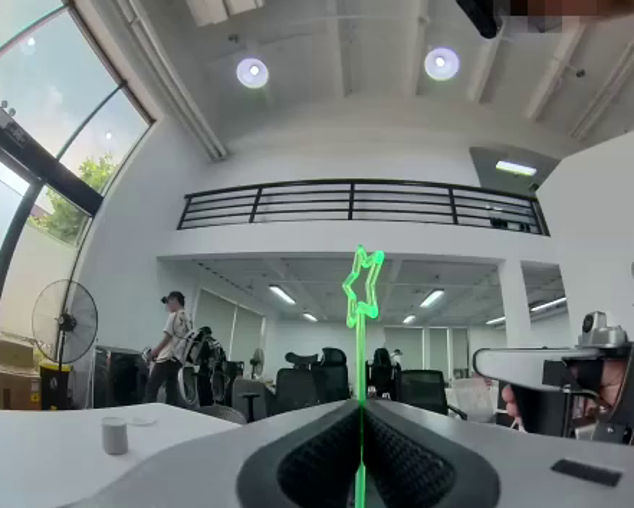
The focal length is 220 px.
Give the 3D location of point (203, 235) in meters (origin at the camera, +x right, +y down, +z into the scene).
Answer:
(-1.835, -0.337, 3.462)

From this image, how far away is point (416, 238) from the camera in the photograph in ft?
8.665

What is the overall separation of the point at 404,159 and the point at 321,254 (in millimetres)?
2395

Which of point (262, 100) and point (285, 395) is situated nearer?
point (285, 395)

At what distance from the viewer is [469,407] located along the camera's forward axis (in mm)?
1437

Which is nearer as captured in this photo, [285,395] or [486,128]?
[285,395]

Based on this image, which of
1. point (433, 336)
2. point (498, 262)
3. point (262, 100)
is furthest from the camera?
point (433, 336)

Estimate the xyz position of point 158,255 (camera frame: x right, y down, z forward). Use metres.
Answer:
(-2.789, -0.063, 3.555)

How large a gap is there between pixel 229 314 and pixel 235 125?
465.8cm

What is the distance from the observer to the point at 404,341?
611.5cm

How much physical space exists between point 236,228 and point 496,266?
4.315m

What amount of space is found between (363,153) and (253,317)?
5.651m

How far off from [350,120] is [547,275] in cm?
513.0

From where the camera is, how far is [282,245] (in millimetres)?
3030

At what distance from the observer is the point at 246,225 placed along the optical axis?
10.903 feet

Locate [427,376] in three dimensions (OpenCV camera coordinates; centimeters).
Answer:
(114.6, 127.8, 184.7)

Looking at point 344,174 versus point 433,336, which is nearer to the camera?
point 344,174

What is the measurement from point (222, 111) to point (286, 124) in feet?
5.522

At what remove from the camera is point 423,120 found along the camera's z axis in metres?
3.839

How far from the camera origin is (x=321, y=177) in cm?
376.8

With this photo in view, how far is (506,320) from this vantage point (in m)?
2.074

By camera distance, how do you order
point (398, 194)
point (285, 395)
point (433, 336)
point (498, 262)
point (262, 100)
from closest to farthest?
point (285, 395)
point (498, 262)
point (398, 194)
point (262, 100)
point (433, 336)

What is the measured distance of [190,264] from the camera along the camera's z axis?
4.340m
